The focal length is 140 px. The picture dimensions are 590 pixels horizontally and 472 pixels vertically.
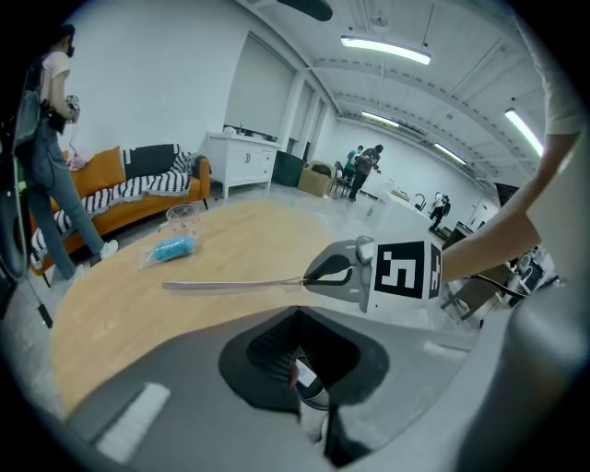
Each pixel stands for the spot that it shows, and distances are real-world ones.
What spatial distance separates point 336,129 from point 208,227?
5807mm

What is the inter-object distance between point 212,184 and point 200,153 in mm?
484

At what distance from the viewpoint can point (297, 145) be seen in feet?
11.469

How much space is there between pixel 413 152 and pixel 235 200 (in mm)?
5590

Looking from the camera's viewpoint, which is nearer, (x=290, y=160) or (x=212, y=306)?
(x=212, y=306)

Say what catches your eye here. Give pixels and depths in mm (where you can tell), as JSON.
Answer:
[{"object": "orange sofa", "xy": [141, 208]}, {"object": "strip", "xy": [230, 285], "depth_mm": 284}]

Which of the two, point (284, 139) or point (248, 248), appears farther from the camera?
point (284, 139)

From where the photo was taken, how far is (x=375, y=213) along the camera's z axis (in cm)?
238.5

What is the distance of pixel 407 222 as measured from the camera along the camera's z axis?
5.696ft

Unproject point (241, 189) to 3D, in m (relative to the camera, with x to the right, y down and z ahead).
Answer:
(-0.906, -0.796, 2.067)

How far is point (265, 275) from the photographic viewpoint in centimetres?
33.5

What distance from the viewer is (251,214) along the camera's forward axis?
0.566 m

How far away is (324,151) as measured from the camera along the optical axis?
4.547 m

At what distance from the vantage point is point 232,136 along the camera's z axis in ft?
4.092

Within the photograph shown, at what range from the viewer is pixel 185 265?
11.17 inches

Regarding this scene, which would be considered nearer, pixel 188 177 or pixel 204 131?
pixel 188 177

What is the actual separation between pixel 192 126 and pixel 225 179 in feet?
2.555

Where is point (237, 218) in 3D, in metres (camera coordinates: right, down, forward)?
(-0.236, -0.083, 0.515)
